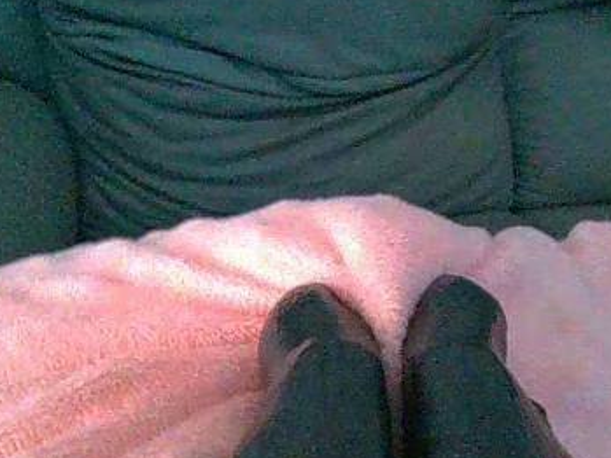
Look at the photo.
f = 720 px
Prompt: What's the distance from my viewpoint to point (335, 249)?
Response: 4.4 inches

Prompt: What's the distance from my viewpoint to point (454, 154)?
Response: 31.5 inches

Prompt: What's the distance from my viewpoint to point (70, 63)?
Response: 28.7 inches

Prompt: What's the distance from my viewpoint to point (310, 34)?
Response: 28.0 inches

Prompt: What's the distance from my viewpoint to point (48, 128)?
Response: 28.3 inches

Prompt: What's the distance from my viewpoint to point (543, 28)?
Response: 33.3 inches

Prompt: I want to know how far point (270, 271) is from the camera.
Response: 4.6 inches

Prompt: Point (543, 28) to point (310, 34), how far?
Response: 12.1 inches

